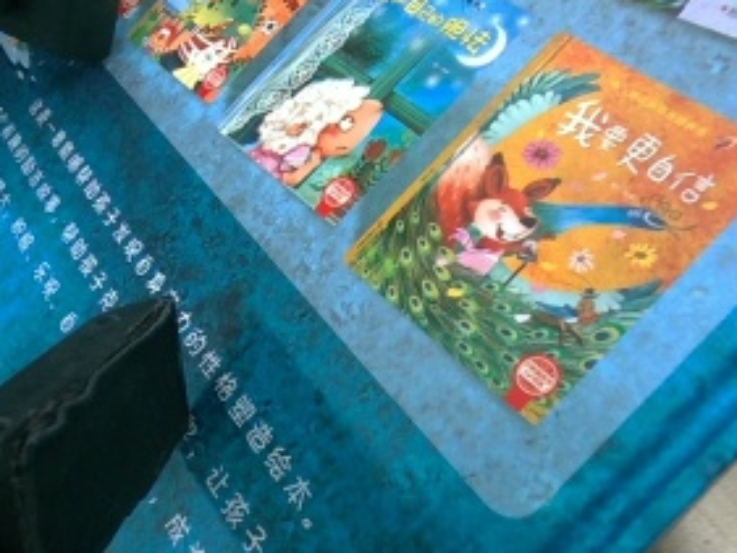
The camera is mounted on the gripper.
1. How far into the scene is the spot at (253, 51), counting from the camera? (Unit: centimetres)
Roughly 11.8 cm.
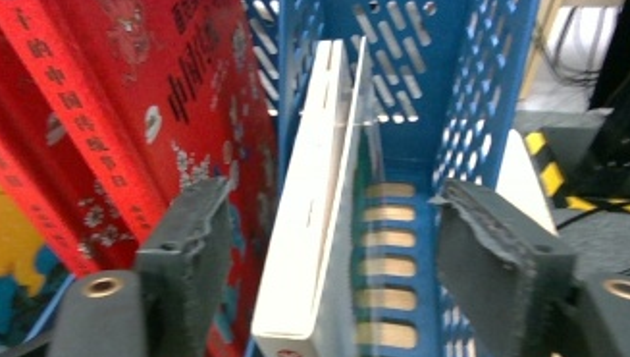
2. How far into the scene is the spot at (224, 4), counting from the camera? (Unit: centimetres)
Roughly 20.3 cm.
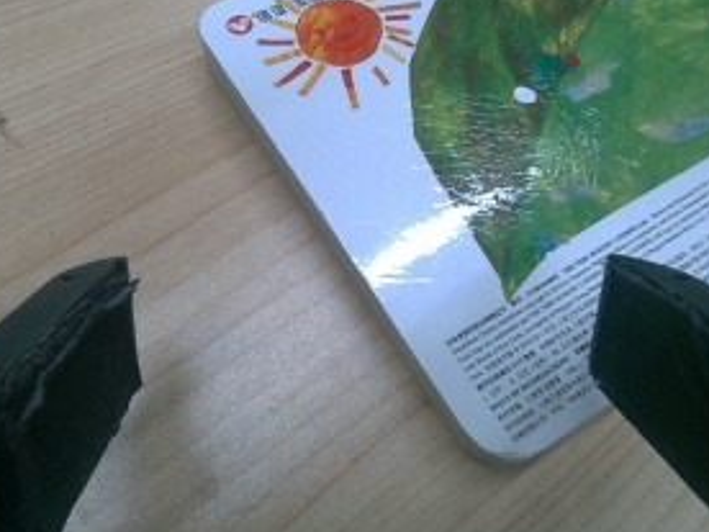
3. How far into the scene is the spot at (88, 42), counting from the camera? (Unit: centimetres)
Roughly 14.5 cm.
